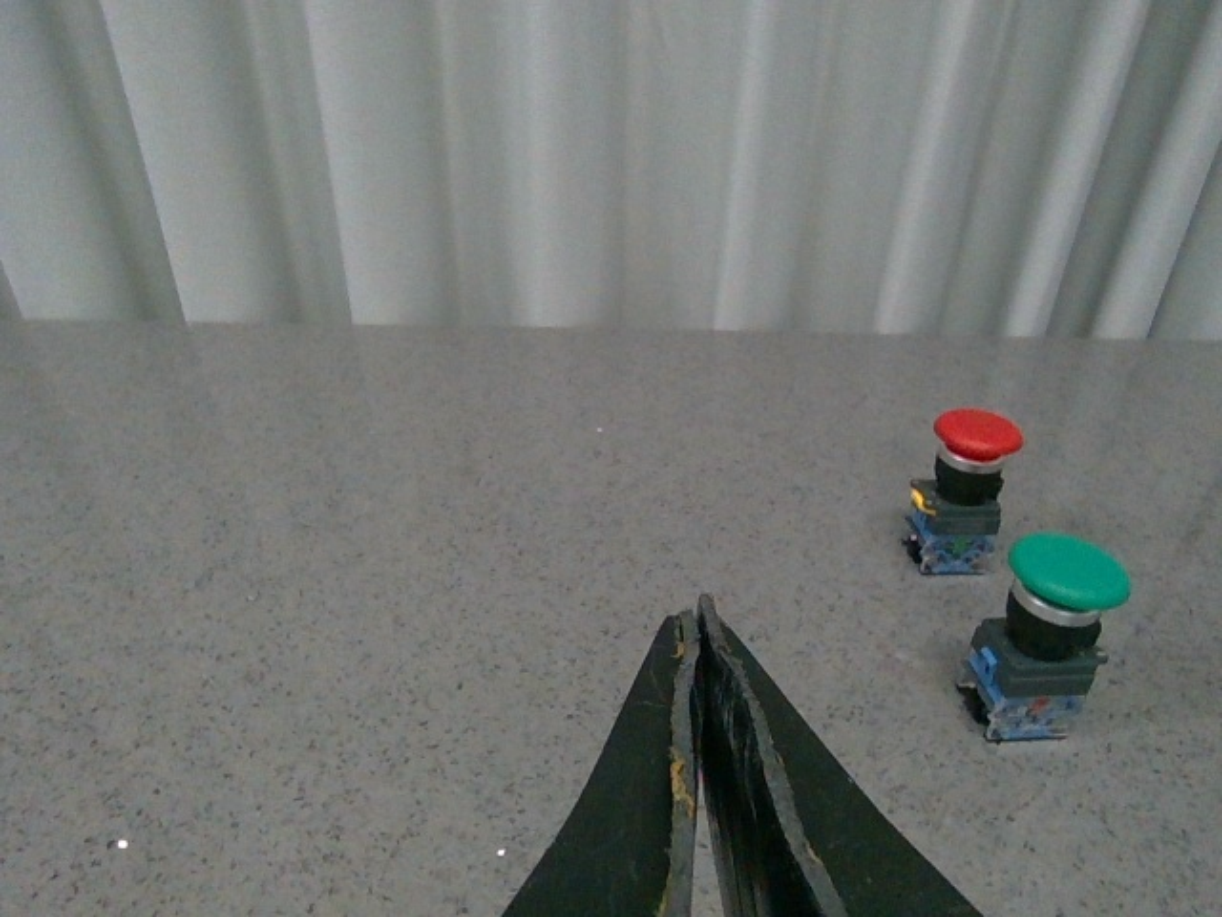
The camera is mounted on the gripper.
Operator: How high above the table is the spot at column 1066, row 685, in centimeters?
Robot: Its height is 2.9 centimeters.
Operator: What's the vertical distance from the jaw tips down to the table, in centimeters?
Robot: The drop is 16.7 centimeters.
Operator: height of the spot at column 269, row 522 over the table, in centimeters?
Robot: It's 0.0 centimeters up.
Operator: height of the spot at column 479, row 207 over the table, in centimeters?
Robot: It's 10.3 centimeters up.
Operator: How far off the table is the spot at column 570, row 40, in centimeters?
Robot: It's 22.7 centimeters up.
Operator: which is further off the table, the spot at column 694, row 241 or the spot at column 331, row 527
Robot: It's the spot at column 694, row 241.
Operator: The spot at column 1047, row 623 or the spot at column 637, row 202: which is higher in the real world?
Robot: The spot at column 637, row 202 is higher.
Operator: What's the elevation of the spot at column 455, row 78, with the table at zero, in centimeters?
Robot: It's 20.0 centimeters up.
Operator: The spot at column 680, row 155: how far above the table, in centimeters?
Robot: Its height is 14.7 centimeters.
